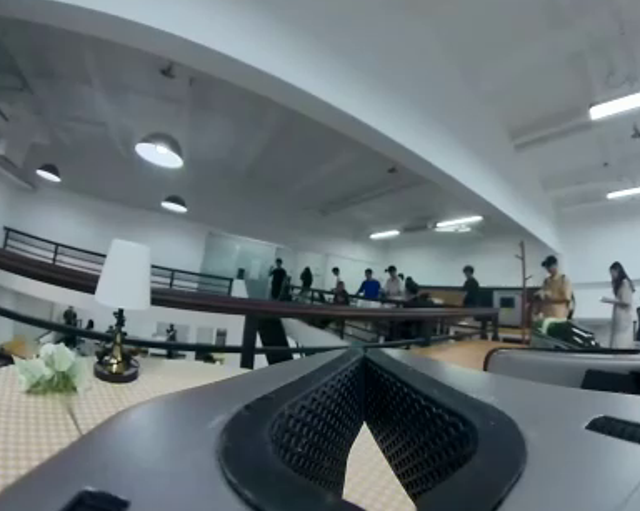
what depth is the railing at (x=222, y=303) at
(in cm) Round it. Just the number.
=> 105
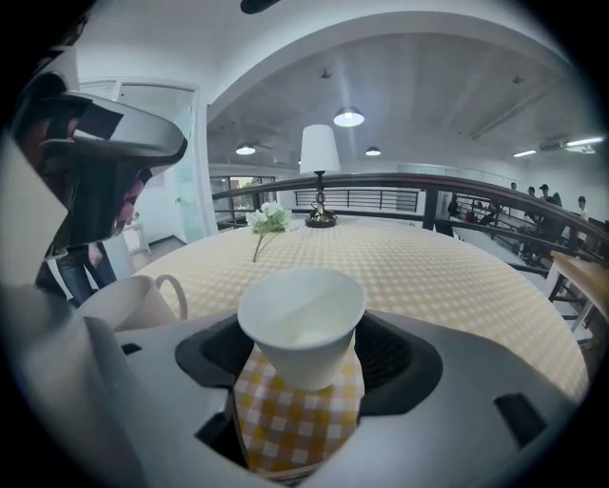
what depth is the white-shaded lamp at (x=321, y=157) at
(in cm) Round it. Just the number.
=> 46
